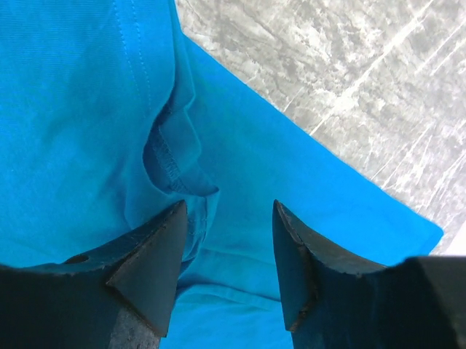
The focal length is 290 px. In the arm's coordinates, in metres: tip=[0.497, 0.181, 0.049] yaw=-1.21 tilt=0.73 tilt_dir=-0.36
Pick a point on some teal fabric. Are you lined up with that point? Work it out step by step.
Teal fabric: pixel (125, 123)
Where the gripper would land if lowered straight down: (209, 192)
Offset right in the image ≈ -0.042 m
Offset up in the image ≈ 0.045 m
Image right, in the arm's axes = (cos(yaw), sin(yaw)) = (cos(-1.21), sin(-1.21)) = (0.353, -0.936)
Image up, in the arm's axes = (-sin(yaw), cos(yaw)) = (0.936, 0.353)
Move = offset right × image right + offset up × image up = -0.042 × (0.353, -0.936) + 0.045 × (0.936, 0.353) = (0.027, 0.055) m
Target = tip + move = (0.497, 0.181) + (0.027, 0.055) = (0.524, 0.236) m
Distance to move = √(0.027² + 0.055²) = 0.061 m
Lined up (within 0.02 m)? 0.061 ≥ 0.02, so no
